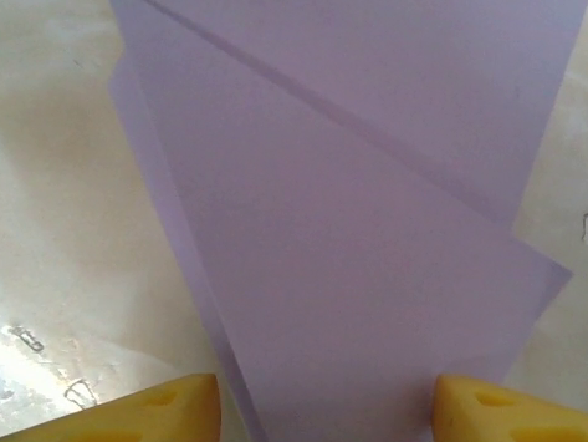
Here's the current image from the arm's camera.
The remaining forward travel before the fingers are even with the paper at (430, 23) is 2 inches.
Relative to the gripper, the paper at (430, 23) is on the right.
